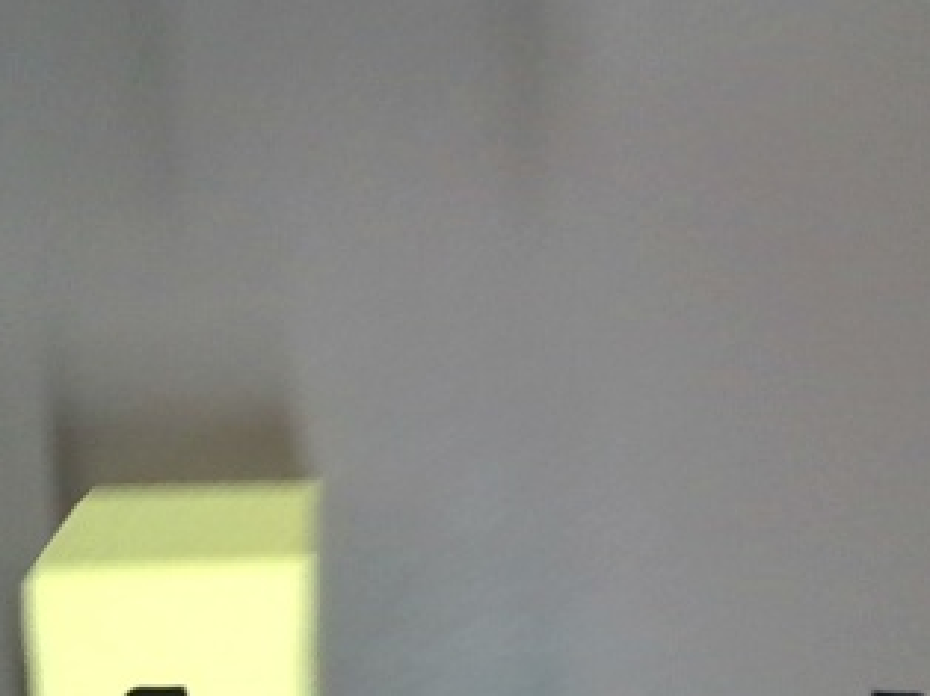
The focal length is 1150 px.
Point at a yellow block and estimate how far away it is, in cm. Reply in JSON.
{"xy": [167, 584], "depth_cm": 24.3}
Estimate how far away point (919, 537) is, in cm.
36.2
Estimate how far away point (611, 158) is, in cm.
32.1
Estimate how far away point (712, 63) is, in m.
0.32
